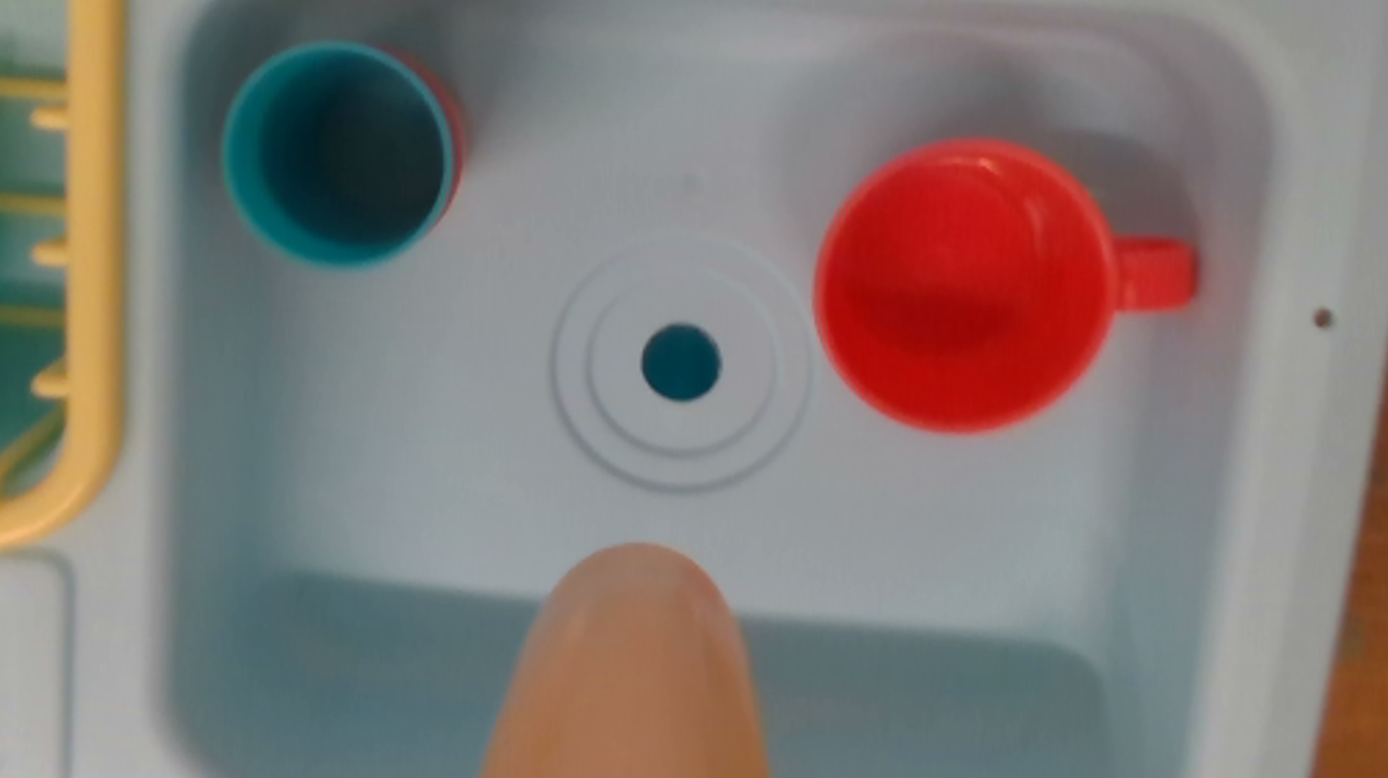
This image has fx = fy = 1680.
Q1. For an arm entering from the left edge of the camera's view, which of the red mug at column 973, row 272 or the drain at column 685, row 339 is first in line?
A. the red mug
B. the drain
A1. B.

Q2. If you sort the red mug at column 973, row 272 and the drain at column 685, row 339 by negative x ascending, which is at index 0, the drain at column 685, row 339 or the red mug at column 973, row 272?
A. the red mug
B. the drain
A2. A.

